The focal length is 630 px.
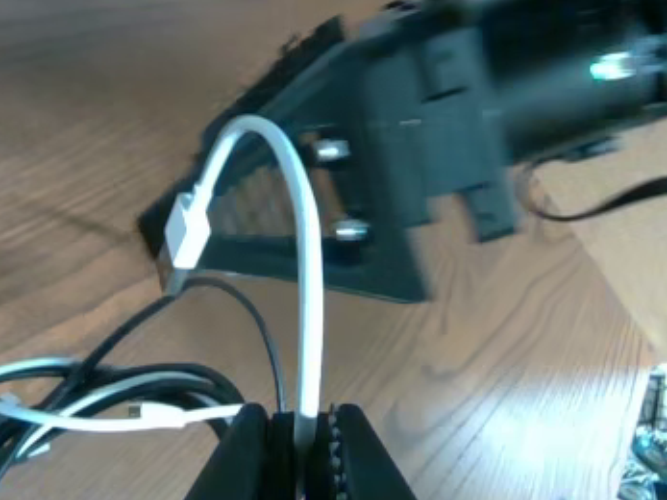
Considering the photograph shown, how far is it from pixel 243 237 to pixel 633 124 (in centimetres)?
12.1

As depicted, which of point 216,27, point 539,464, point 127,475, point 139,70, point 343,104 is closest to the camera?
point 343,104

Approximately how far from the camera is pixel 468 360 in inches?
24.17

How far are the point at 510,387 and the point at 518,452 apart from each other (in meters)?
0.06

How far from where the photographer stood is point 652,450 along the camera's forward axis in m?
1.97

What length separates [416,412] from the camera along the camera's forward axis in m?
0.54

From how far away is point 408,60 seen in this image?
0.15 metres

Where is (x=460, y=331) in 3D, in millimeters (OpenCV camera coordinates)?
(123, 79, 622)

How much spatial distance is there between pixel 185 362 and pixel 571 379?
0.48m

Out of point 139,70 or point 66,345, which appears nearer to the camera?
point 66,345

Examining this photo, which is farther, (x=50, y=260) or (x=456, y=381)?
(x=456, y=381)

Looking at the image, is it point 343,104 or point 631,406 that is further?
point 631,406

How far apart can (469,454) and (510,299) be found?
202mm

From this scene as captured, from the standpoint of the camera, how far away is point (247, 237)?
171mm

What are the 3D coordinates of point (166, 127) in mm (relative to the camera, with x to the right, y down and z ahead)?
(-131, -95, 479)

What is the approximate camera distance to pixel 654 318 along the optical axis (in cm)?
87.4

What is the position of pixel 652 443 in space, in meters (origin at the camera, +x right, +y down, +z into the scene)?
(1.024, 0.620, 2.081)

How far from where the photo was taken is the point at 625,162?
78.9cm

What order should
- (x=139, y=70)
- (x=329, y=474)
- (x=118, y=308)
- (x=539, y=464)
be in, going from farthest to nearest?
(x=539, y=464) > (x=139, y=70) > (x=118, y=308) > (x=329, y=474)

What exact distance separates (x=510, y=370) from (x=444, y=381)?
10.8cm

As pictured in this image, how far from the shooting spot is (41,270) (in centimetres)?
37.5

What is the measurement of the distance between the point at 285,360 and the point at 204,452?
0.10 m

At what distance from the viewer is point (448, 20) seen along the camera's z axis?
15.3cm
